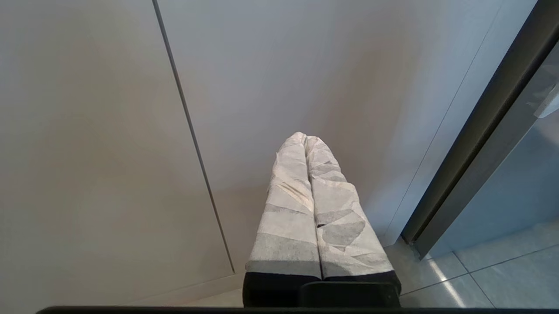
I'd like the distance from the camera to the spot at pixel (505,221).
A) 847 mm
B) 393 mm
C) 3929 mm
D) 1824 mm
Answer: A)
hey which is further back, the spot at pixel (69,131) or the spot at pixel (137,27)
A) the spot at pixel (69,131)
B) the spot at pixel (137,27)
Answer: A)
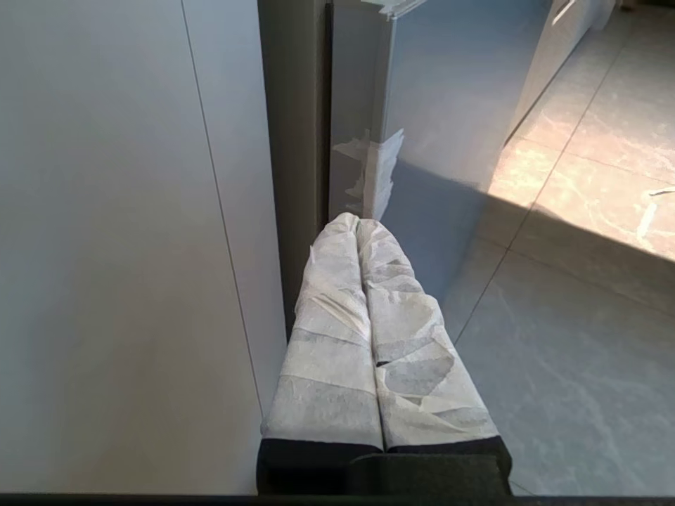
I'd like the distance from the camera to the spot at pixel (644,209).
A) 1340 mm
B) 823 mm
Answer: A)
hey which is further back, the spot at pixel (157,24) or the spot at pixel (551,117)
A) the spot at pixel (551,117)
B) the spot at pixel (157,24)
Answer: A)
